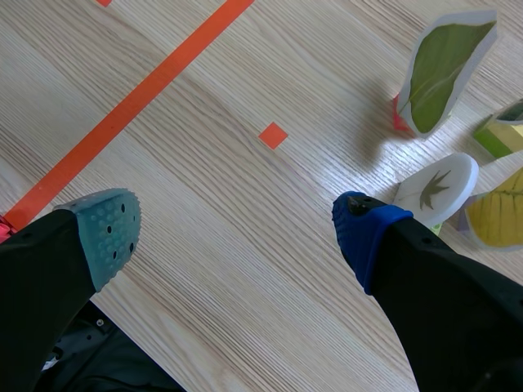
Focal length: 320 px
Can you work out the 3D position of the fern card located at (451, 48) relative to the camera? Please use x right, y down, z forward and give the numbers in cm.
(12.6, -9.9, 21.4)
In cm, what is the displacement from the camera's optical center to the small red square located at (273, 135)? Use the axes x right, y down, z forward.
(0.6, -5.6, 30.2)
